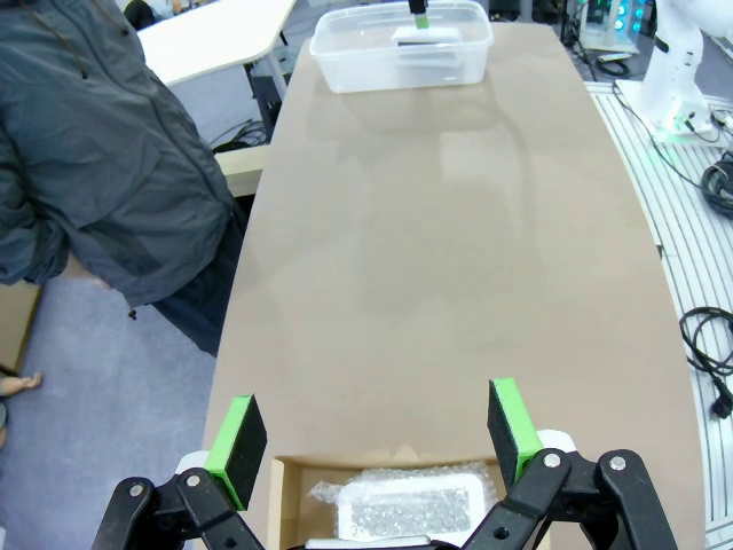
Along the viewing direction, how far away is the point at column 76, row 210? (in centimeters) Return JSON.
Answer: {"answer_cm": 49.7}
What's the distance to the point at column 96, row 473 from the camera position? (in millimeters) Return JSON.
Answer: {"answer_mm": 1368}
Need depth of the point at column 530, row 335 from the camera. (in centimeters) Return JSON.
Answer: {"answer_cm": 45.9}
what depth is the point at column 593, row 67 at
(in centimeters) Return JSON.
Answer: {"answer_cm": 207.6}
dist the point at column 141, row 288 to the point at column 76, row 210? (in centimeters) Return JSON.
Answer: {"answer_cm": 20.7}
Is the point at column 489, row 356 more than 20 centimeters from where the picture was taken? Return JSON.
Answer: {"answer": true}
